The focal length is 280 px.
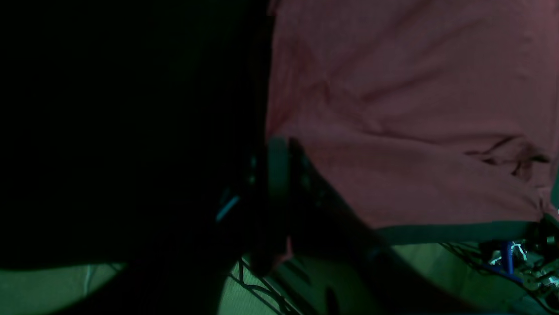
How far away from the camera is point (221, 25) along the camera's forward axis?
128 millimetres

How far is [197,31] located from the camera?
122mm

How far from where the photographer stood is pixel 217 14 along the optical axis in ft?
0.413

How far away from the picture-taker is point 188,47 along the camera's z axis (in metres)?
0.121
